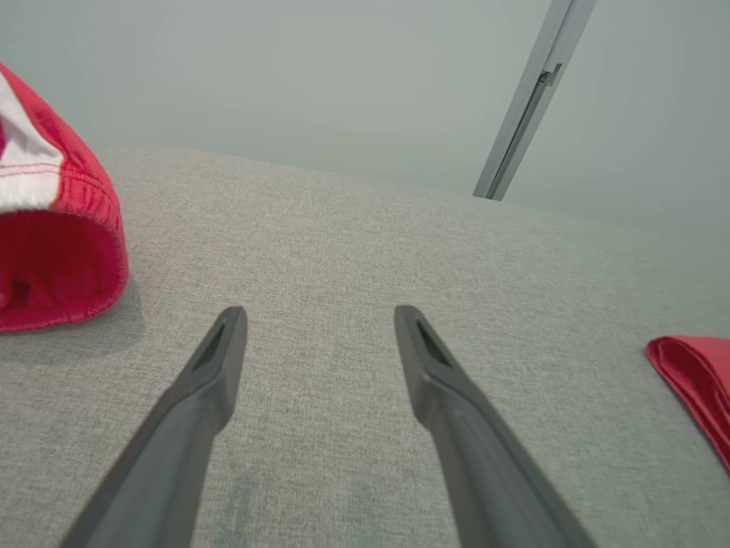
The spot at (17, 409) — depth? No need to be exact.
15 cm
distance from the spot at (17, 409) to the spot at (622, 288)? No need to be exact.
40 cm
camera to the spot at (14, 243) distance pls
No need to be exact.
18 cm
Measure the straight-line distance from the spot at (152, 84) to the spot at (642, 396). No need to be exact.
75 cm
